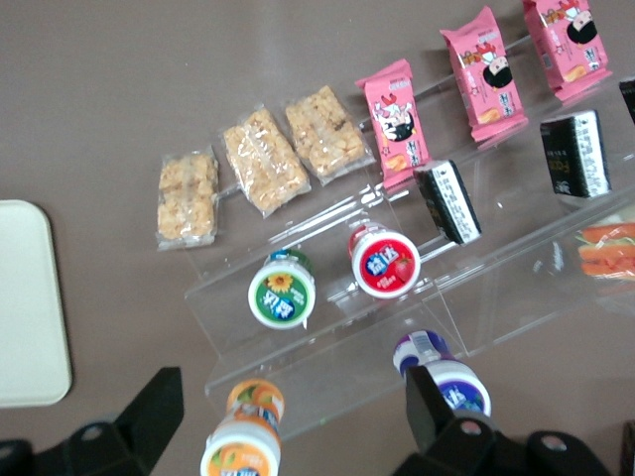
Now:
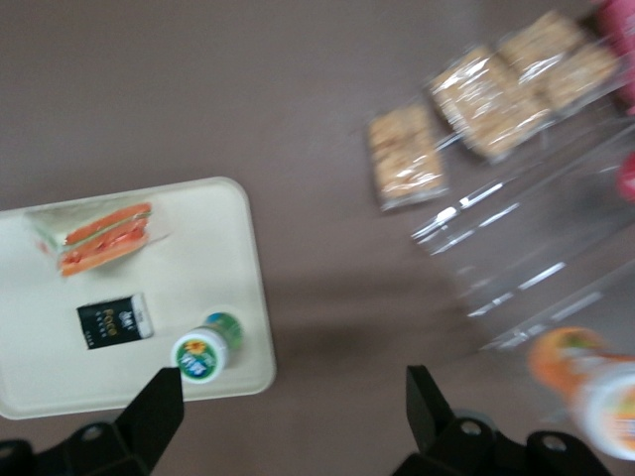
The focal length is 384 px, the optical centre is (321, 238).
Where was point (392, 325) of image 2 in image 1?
[182, 349]
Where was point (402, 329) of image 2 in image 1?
[191, 354]
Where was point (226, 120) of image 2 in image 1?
[32, 144]
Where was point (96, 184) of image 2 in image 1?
out of view
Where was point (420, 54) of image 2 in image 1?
[218, 105]
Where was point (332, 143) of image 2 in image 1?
[133, 178]
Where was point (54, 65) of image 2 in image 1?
out of view
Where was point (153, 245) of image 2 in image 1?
out of view
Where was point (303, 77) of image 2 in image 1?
[108, 113]
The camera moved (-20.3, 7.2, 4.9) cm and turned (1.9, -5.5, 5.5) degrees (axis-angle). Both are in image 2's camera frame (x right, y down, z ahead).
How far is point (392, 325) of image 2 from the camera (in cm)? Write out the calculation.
In image 1: (182, 349)
Lens distortion: small
Corrected for the turn = (182, 349) rotated by (-1.9, 5.5, -5.5) degrees = (233, 370)
Parallax in x = 233 - 392 = -159 px
Pixels from centre = 233 - 321 = -88 px
Depth = (focal length * move right - pixels from centre * move ahead) / parallax = (384 * (-20.3) - (-88) * 4.9) / (-159) = (-7795.2 - (-431.2)) / (-159) = -7364 / (-159) = 46.3 cm
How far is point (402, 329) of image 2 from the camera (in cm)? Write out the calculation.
In image 1: (191, 354)
Lens distortion: small
Corrected for the turn = (191, 354) rotated by (-1.9, 5.5, -5.5) degrees = (242, 375)
Parallax in x = 242 - 402 = -160 px
Pixels from centre = 242 - 321 = -79 px
Depth = (focal length * move right - pixels from centre * move ahead) / parallax = (384 * (-20.3) - (-79) * 4.9) / (-160) = (-7795.2 - (-387.1)) / (-160) = -7408.1 / (-160) = 46.3 cm
